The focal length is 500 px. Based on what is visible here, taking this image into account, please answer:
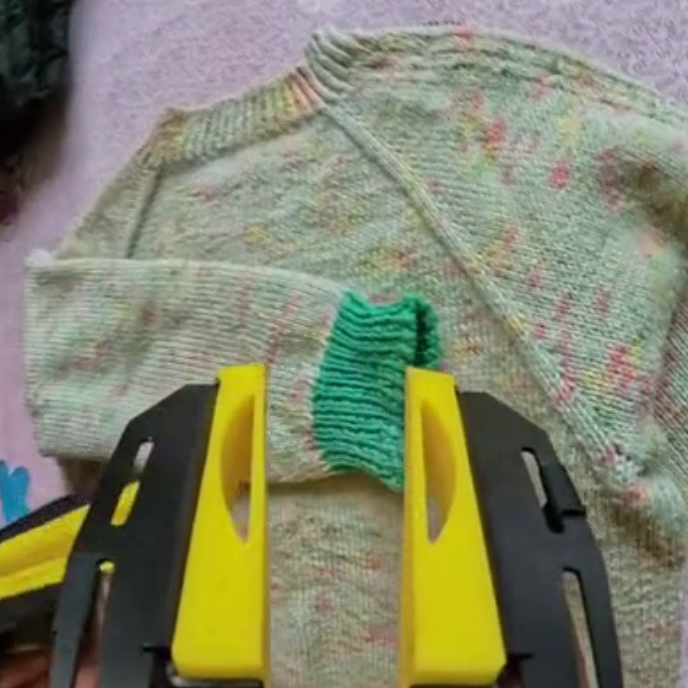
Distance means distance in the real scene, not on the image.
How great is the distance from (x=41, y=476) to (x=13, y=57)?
0.38 metres

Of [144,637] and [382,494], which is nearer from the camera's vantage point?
[144,637]

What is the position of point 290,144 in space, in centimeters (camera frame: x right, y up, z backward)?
(-2.7, 10.3, -24.5)

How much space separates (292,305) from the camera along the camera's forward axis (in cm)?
22.2

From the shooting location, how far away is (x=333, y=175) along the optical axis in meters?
0.23

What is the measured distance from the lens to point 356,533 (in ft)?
0.75

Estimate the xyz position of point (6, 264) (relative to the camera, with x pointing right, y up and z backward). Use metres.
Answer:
(-0.343, 0.085, -0.434)

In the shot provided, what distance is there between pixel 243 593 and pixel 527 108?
0.649 feet

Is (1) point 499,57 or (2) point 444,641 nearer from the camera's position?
(2) point 444,641

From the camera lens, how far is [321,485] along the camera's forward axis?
23.8 centimetres

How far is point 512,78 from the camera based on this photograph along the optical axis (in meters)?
0.19

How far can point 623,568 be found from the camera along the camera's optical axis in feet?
0.49

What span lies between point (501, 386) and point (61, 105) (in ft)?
1.47

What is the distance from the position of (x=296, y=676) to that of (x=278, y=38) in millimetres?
374

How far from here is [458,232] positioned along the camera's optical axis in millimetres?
194

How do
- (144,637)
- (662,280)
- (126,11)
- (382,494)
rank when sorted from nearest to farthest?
1. (144,637)
2. (662,280)
3. (382,494)
4. (126,11)

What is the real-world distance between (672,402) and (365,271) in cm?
13.8

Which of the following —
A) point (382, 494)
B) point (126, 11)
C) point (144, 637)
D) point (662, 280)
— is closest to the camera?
point (144, 637)

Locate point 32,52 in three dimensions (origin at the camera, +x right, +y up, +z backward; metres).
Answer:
(-0.262, 0.252, -0.333)

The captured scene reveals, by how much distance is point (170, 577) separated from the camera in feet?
0.22

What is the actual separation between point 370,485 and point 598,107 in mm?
190

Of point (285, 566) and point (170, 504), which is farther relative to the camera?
point (285, 566)

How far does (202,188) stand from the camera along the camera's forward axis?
0.870 ft
